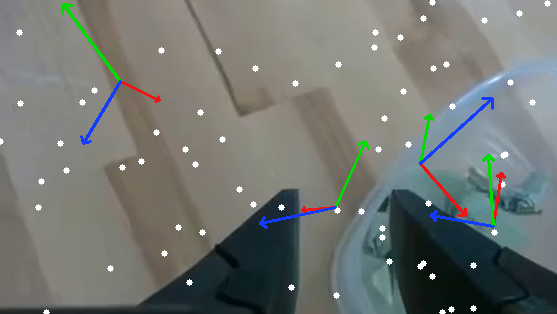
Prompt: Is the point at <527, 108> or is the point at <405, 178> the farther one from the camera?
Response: the point at <527, 108>

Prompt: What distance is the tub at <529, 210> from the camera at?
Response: 20.2 cm

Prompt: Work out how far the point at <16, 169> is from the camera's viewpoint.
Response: 17.6 cm

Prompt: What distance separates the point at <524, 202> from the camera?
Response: 19.8 cm

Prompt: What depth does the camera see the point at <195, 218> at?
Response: 18.3 cm

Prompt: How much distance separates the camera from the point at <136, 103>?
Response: 19.3 cm

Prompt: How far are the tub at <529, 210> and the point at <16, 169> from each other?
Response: 20.9 cm

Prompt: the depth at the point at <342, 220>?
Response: 19.5 cm

